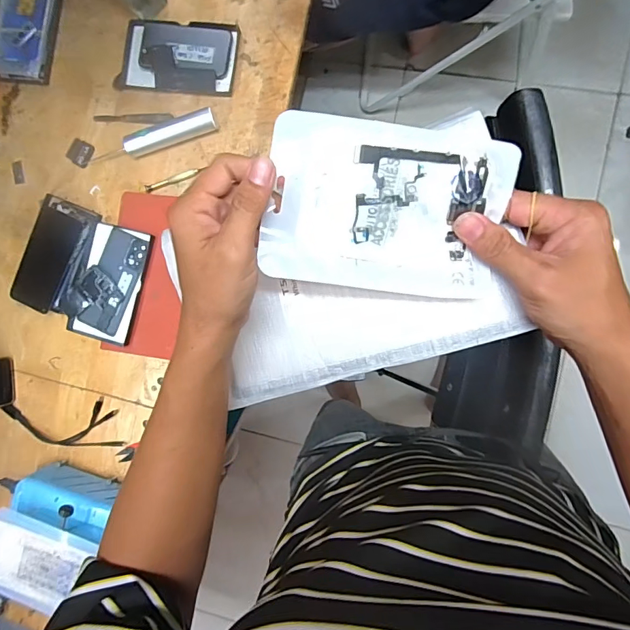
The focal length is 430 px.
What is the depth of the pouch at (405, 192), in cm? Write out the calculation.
Opposite edges: (267, 210), (505, 210)
Real size ≈ 15.8 cm
Size in the image = 505 - 267 = 238 px
Distance = focal length · real size / size in the image = 430 · 15.8 / 238 = 28.5 cm
